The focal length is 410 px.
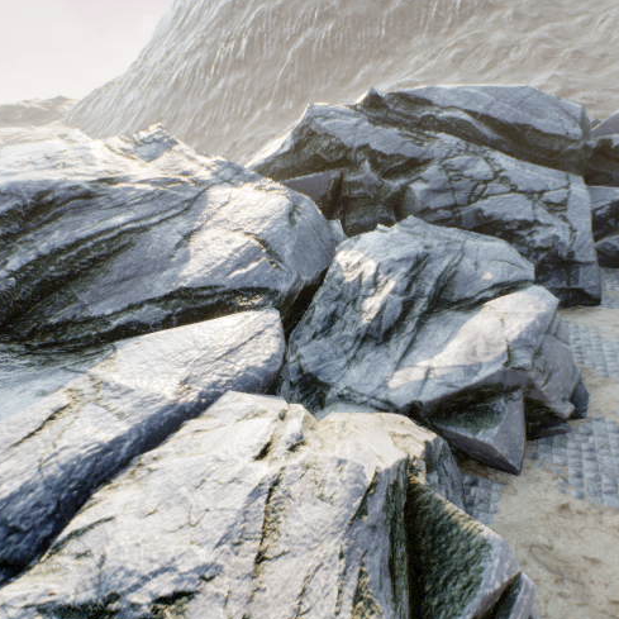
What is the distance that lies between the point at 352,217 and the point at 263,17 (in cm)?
8580

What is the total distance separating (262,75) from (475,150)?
7451 centimetres

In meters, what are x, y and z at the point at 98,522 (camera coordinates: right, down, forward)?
(-2.32, 2.35, 4.49)

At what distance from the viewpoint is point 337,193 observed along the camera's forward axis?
16903 millimetres

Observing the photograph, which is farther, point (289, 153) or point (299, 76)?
point (299, 76)

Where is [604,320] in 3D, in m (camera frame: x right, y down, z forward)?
(8.87, 0.35, 11.80)

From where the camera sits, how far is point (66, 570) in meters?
4.19

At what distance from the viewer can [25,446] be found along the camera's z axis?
5.76 metres

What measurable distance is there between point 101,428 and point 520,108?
751 inches

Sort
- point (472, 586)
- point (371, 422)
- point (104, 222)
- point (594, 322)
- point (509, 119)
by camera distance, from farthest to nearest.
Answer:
point (509, 119)
point (594, 322)
point (104, 222)
point (371, 422)
point (472, 586)

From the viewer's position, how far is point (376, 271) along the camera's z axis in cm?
1042

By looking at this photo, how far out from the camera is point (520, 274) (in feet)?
31.9

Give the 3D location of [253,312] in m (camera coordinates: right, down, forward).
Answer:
(-1.10, 0.06, 8.15)

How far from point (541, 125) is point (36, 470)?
19.3 m

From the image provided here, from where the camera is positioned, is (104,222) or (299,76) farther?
(299,76)

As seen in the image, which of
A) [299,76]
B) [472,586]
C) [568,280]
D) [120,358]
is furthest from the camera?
[299,76]

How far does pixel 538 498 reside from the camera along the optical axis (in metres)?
6.95

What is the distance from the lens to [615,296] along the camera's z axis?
13.0 m

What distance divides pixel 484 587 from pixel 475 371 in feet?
15.1

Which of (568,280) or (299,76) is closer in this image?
(568,280)

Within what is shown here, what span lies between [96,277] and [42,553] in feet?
20.3

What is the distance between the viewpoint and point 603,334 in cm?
1116

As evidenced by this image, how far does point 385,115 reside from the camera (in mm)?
17125
